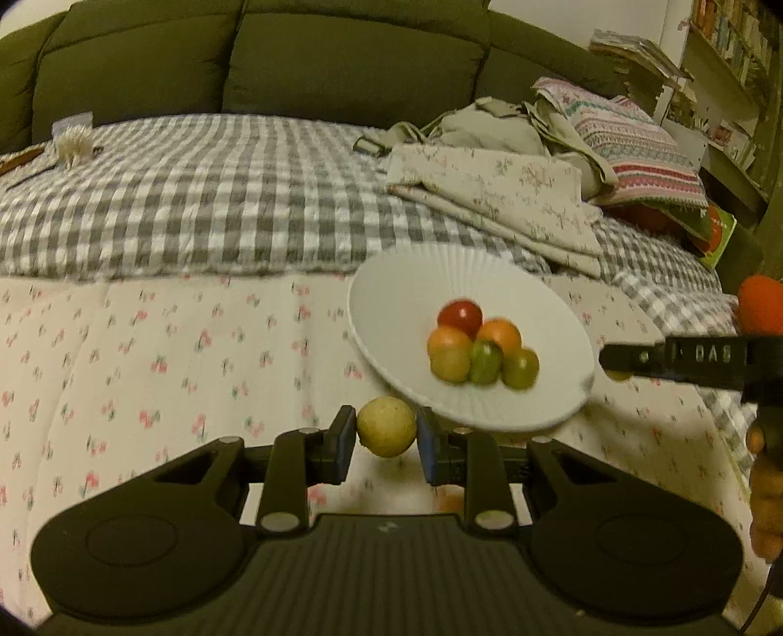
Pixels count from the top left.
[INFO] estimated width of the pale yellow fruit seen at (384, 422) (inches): 1
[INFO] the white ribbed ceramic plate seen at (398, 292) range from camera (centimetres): 32
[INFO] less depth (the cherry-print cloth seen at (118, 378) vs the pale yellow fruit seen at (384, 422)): pale yellow fruit
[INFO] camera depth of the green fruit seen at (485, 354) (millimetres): 255
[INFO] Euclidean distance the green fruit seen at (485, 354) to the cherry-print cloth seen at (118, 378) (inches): 11
